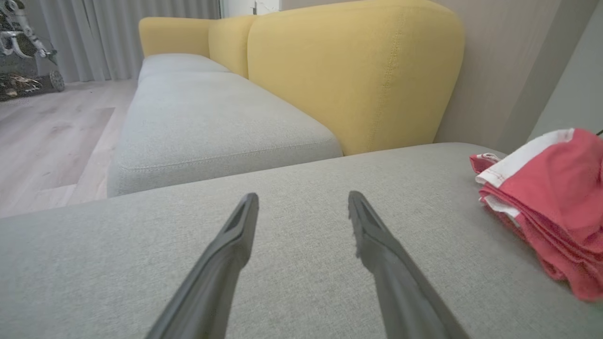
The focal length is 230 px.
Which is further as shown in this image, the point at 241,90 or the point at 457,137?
the point at 241,90

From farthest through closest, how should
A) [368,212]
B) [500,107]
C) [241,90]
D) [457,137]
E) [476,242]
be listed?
[241,90], [457,137], [500,107], [476,242], [368,212]

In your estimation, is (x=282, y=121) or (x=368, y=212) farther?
(x=282, y=121)

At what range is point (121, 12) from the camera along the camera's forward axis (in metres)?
2.528

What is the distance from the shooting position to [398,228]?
26.0cm

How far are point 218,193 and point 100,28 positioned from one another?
11.633 ft

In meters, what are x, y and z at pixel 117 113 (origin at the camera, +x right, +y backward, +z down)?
(-1.376, -1.677, -0.491)

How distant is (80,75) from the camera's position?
2583 millimetres

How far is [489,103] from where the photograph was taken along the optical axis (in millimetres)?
622

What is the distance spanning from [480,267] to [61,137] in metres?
1.952

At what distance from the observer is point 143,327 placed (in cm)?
16.0

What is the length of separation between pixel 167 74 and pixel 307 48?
757 mm

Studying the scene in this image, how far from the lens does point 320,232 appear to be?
24.8cm

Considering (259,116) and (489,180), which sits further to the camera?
(259,116)

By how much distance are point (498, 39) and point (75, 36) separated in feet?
12.321

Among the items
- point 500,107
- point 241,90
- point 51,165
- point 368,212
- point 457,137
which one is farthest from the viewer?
point 51,165

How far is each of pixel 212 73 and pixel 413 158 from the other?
1.163 metres

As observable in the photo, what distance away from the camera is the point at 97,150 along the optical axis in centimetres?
116.6

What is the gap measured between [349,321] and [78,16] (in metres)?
3.792

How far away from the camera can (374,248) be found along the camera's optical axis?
0.076 metres

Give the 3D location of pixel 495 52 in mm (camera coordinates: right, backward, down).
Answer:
(513, -584, -338)

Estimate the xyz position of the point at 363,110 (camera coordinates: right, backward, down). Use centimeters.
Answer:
(16.8, -61.8, -18.6)

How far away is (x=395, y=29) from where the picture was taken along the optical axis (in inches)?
20.42
